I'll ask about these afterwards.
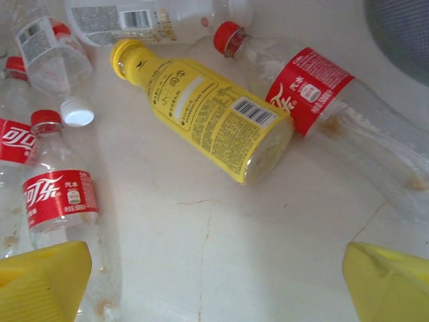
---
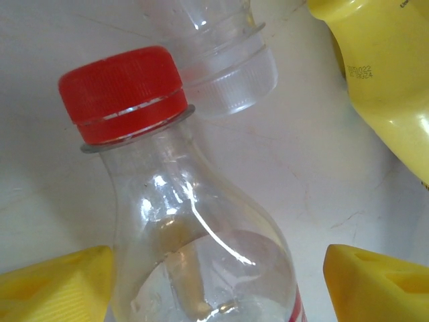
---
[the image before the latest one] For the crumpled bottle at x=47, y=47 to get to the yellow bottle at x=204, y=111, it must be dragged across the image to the right.
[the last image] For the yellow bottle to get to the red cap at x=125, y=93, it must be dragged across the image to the left.
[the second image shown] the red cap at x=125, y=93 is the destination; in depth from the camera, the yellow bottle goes closer
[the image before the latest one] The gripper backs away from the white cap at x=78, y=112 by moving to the right.
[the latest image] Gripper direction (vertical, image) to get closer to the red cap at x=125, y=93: up.
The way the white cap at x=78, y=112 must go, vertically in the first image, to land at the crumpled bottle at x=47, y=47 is up.
